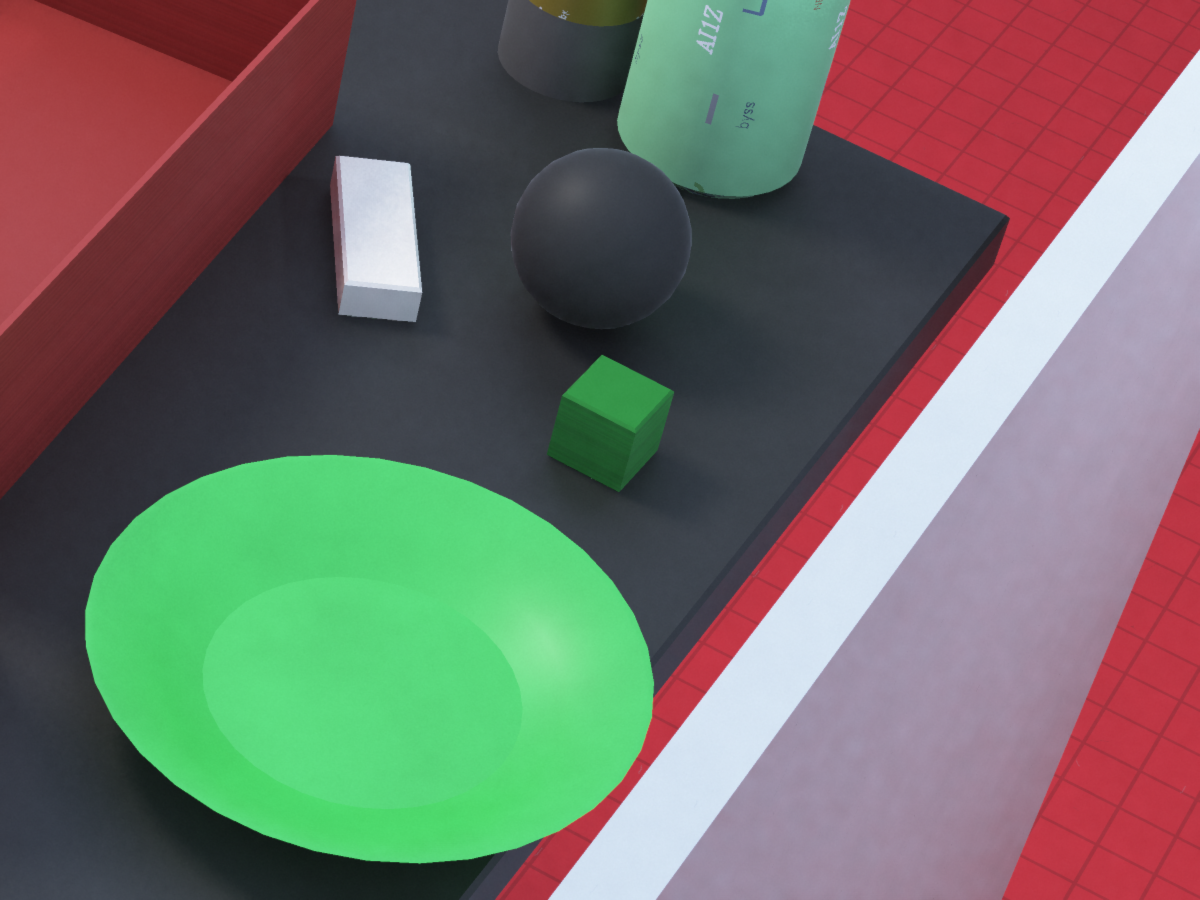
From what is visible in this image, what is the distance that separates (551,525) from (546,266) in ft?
0.441

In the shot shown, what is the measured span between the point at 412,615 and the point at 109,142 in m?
0.285

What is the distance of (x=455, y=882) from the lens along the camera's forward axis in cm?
112.9

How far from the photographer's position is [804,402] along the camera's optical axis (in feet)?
4.458

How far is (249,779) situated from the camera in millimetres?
1134

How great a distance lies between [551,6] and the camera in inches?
57.31

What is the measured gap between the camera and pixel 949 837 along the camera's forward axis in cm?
133.0

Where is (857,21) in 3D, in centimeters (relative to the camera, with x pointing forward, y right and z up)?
(306.2, 23.0, 38.2)

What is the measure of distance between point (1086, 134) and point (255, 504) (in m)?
1.885

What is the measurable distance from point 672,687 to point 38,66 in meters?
1.039

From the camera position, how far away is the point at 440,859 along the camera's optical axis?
1102 mm

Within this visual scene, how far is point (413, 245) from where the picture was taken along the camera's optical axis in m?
1.354

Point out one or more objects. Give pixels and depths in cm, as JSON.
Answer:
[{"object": "plate", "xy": [369, 659], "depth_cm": 119.3}]

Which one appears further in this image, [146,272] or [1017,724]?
[1017,724]

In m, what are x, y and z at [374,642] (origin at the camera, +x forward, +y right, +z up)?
(1.200, -0.079, -0.067)

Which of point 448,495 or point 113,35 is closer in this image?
point 448,495

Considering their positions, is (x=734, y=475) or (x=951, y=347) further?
(x=951, y=347)

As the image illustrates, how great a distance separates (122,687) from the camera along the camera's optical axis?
1136 mm
